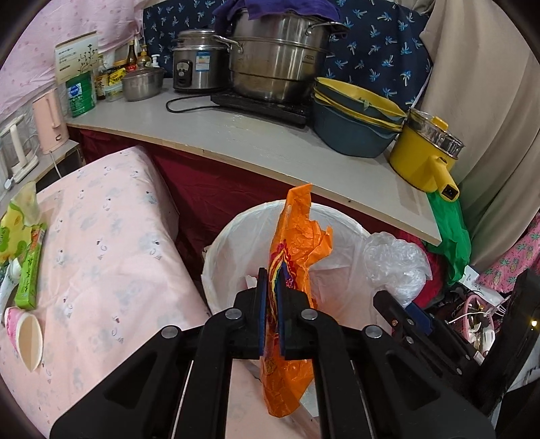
depth of the point at <115, 198>: 0.283 m
foreground pick, the point at <393, 200> vs the white-lined trash bin at <223, 243>: the white-lined trash bin at <223, 243>
3D distance between the point at <179, 113> and the white-lined trash bin at <223, 243>: 0.439 m
